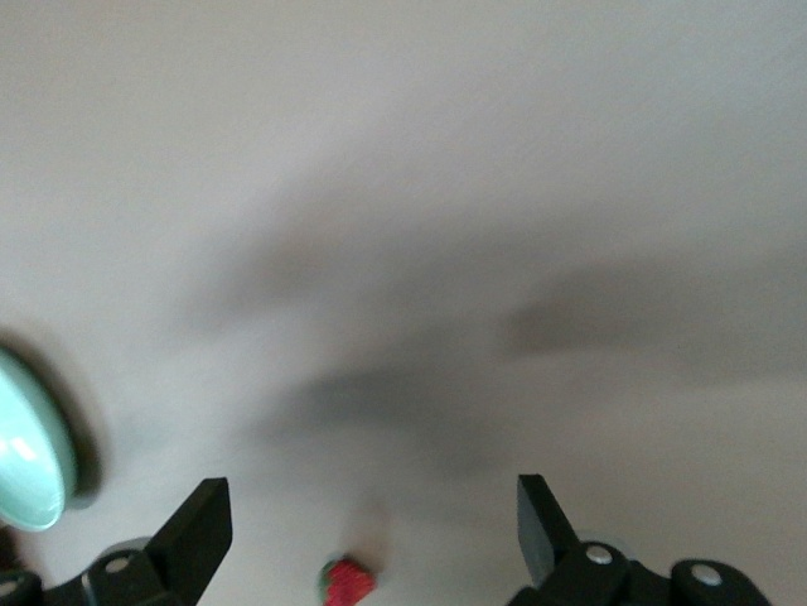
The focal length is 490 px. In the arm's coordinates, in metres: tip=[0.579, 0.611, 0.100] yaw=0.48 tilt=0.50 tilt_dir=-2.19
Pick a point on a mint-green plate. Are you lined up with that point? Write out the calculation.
Mint-green plate: at (38, 457)
Going straight down, the gripper lands at: (463, 368)
Offset right in the image ~ -0.401 m
Offset up in the image ~ -0.167 m
Image right, in the arm's axes = (cos(yaw), sin(yaw)) = (cos(0.48), sin(0.48)) = (0.887, 0.462)
Image up, in the arm's axes = (-sin(yaw), cos(yaw)) = (-0.462, 0.887)
Move = offset right * image right + offset up * image up = -0.401 * (0.887, 0.462) + (-0.167) * (-0.462, 0.887) = (-0.279, -0.333) m
New position = tip + move = (0.579, 0.611) + (-0.279, -0.333) = (0.300, 0.278) m
Length of the move = sqrt((-0.279)**2 + (-0.333)**2) = 0.434 m
Lined up (within 0.02 m)? 0.434 >= 0.02, so no
